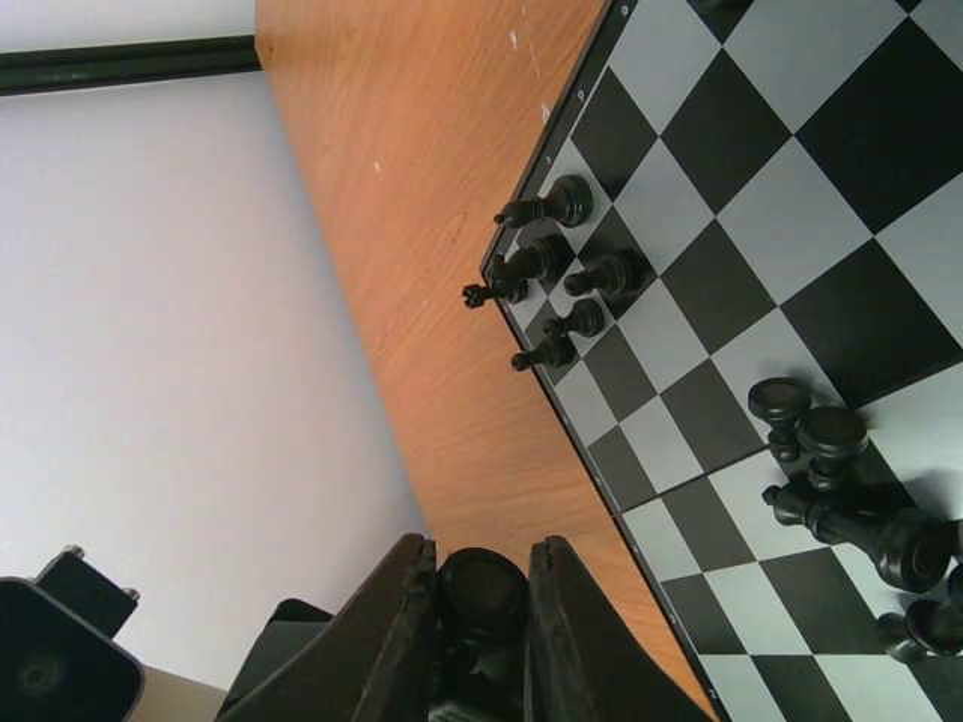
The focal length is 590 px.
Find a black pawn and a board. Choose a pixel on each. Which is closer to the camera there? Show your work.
Black pawn: at (587, 316), depth ≈ 22.9 cm
Board: at (768, 146), depth ≈ 15.0 cm
Compare the depths: 15.0 < 22.9
Answer: board
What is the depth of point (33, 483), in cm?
55.3
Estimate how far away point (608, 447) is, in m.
0.254
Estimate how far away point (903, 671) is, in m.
0.160
